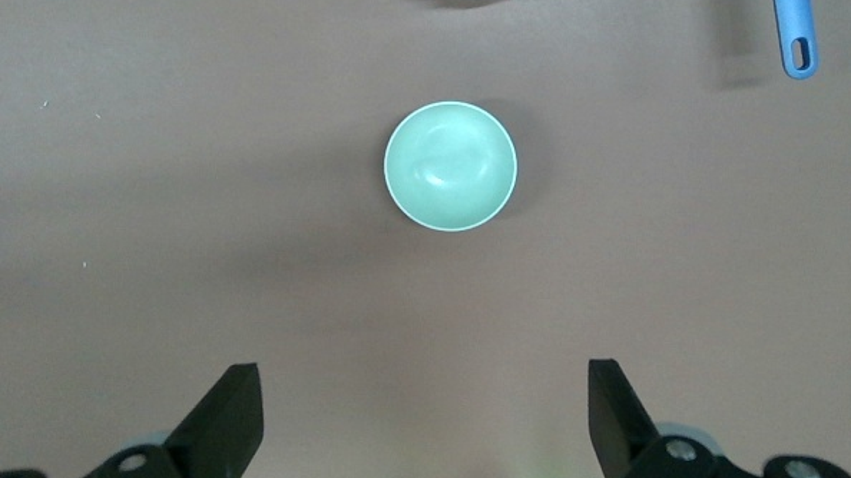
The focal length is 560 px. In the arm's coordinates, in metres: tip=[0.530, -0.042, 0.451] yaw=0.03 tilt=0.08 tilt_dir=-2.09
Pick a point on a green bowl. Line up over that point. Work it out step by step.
Green bowl: at (450, 153)
Going straight down, the gripper lands at: (464, 150)
Error right in the picture: about -0.015 m
Error up in the picture: about -0.004 m
Picture right, in the arm's axes = (cos(yaw), sin(yaw)) = (cos(0.03), sin(0.03)) = (1.000, 0.030)
Picture up, in the arm's axes = (-sin(yaw), cos(yaw)) = (-0.030, 1.000)
Move = error right * picture right + error up * picture up = -0.015 * (1.000, 0.030) + (-0.004) * (-0.030, 1.000) = (-0.015, -0.004) m
New position = tip + move = (0.530, -0.042) + (-0.015, -0.004) = (0.515, -0.046) m
Length of the move = sqrt((-0.015)^2 + (-0.004)^2) = 0.016 m
Lined up before moving (within 0.02 m)? 0.016 < 0.02, so yes
